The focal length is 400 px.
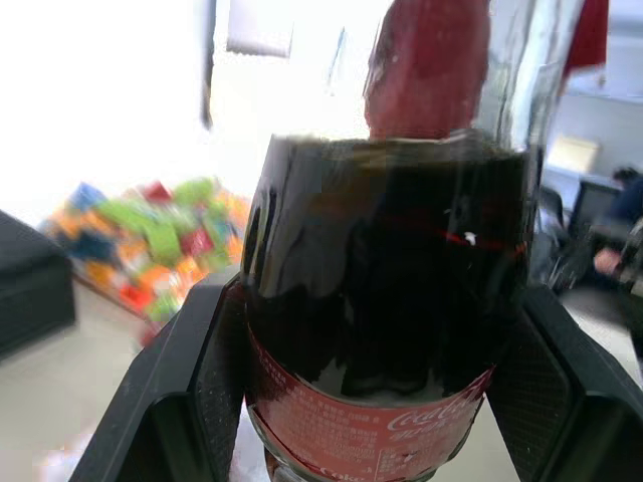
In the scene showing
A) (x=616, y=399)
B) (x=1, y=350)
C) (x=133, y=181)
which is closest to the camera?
(x=616, y=399)

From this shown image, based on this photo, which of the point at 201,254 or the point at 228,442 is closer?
the point at 228,442

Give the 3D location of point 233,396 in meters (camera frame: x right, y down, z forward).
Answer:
(-0.016, 0.028, 0.072)

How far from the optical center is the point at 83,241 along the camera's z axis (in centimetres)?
45.5

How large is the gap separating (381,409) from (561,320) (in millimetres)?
35

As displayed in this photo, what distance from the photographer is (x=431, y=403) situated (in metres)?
0.062

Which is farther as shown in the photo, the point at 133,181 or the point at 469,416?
the point at 133,181

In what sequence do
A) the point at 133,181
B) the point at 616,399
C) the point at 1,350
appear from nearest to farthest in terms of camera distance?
the point at 616,399 → the point at 1,350 → the point at 133,181

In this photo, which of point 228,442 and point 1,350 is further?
point 1,350

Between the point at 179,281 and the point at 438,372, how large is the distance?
1.366 ft

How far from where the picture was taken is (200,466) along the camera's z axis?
63 mm

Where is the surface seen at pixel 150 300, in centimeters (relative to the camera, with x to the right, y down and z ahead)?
(-18.5, 6.2, 42.6)

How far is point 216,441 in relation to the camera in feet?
0.212

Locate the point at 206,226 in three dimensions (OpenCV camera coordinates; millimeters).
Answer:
(-149, -22, 513)

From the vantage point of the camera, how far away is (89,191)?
0.482 m

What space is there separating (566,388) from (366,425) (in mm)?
30

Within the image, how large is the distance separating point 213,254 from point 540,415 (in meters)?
0.477

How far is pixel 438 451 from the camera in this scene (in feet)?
0.228

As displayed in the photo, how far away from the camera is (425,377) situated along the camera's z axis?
0.060m

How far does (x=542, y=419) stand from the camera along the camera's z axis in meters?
0.063

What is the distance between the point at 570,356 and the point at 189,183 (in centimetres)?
56.1

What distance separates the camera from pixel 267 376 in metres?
0.068
